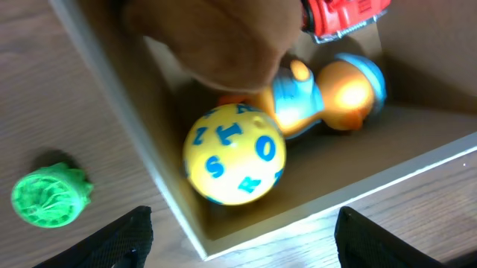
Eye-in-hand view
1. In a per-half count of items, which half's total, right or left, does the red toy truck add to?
Right.
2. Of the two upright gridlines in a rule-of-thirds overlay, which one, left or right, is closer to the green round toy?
Left.
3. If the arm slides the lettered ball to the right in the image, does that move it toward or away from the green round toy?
Away from.
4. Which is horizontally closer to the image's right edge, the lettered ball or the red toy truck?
The red toy truck.
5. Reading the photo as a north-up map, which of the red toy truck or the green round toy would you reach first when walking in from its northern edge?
The red toy truck.
